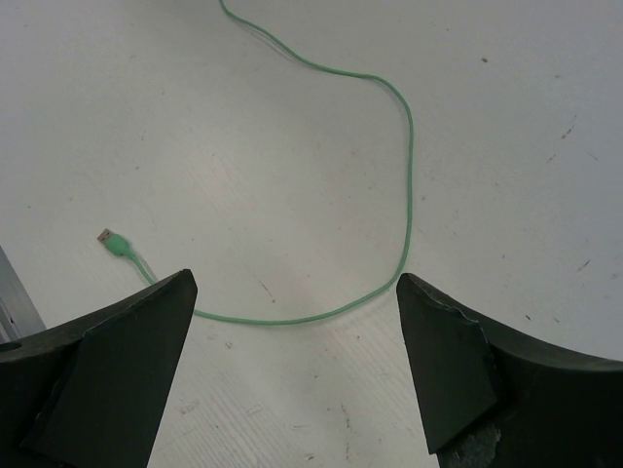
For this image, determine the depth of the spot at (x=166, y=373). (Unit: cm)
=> 12.2 centimeters
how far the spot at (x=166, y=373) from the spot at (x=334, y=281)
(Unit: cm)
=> 20.1 centimeters
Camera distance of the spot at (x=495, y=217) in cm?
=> 32.9 centimeters
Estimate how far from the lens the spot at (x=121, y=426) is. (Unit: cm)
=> 9.3 centimeters
